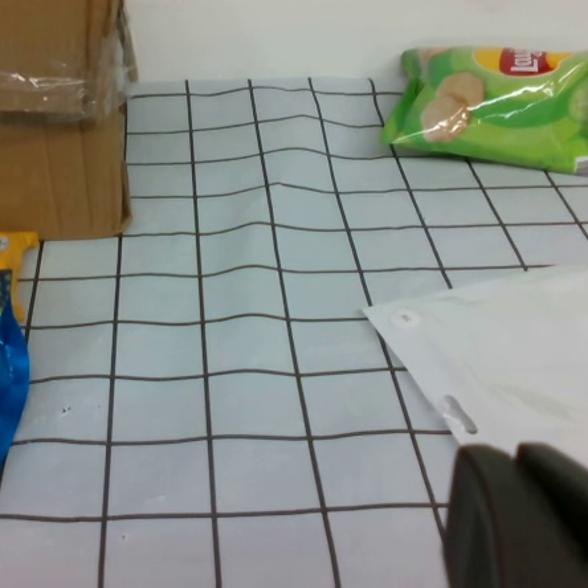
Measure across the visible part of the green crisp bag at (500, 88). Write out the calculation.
Physical span ≈ 7.6 cm
Endpoints: (499, 161), (501, 48)
Apparent span = √((501 − 499)² + (161 − 48)²) = 113 px
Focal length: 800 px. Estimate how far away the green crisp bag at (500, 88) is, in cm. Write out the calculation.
Distance from the camera = focal length × physical span ÷ apparent span = 800 × 7.6 ÷ 113 = 53.8 cm
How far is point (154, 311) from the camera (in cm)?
45.6
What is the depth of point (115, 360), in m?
0.428
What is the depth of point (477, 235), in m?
0.519
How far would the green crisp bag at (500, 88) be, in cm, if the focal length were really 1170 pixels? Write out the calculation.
Distance from the camera = focal length × physical span ÷ apparent span = 1170 × 7.6 ÷ 113 = 78.7 cm
